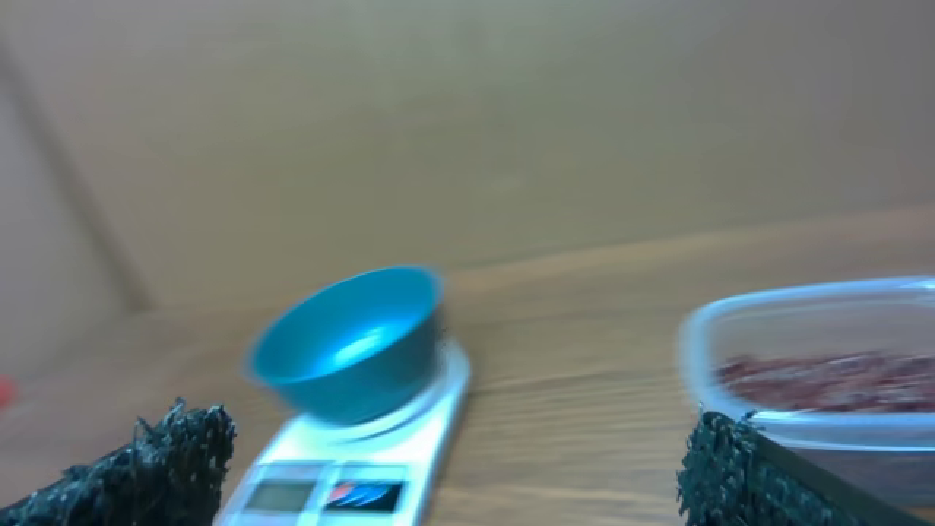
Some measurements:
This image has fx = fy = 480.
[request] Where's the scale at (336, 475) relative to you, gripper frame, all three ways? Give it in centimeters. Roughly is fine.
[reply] left by 10, then down by 22, then forward by 18
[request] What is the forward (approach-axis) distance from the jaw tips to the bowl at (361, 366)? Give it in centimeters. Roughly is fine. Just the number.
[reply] 20
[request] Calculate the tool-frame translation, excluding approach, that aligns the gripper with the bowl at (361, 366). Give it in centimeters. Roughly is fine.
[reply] left by 7, then down by 13
